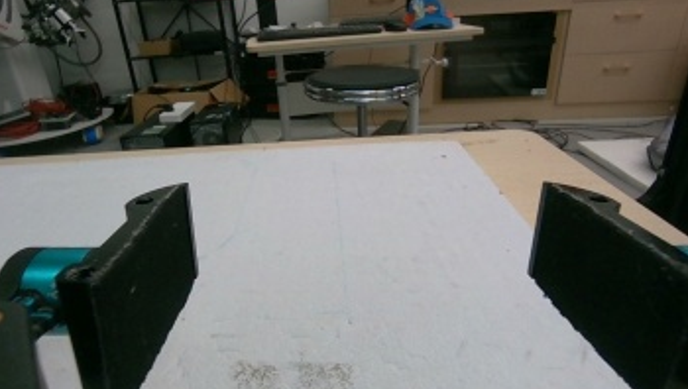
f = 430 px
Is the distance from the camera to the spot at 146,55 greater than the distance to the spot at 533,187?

Yes.

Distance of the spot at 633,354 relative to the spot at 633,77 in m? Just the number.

3.12

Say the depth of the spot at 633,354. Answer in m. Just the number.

0.08

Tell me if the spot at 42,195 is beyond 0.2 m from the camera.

Yes.

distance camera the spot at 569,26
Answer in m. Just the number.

2.51

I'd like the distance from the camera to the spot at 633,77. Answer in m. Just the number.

2.61

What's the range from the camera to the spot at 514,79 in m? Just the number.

2.71

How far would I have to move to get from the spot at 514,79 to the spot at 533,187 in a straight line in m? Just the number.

2.59

